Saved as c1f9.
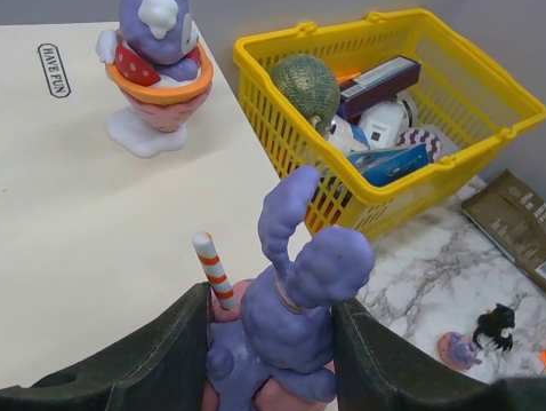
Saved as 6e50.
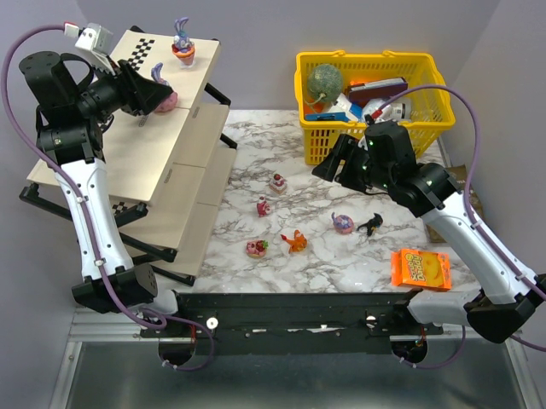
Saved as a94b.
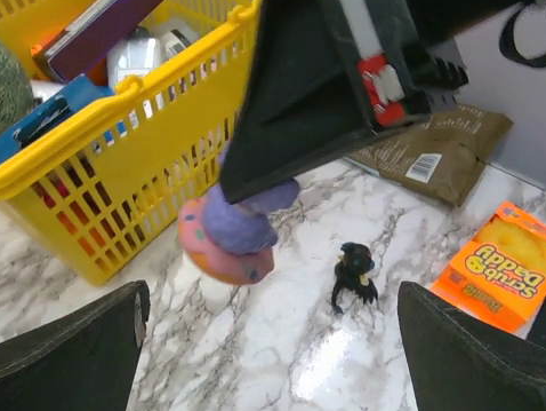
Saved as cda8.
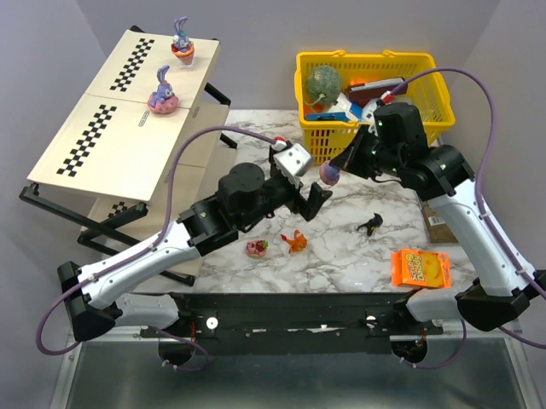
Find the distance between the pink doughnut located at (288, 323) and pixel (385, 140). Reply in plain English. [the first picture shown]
roughly 752 mm
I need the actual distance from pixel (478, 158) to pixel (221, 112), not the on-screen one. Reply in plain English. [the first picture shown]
Straight line: 595 mm.
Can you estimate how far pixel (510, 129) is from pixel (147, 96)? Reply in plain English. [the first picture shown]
About 642 mm apart.
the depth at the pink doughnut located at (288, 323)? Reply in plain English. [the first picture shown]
Around 119 mm.
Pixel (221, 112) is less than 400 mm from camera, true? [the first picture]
yes
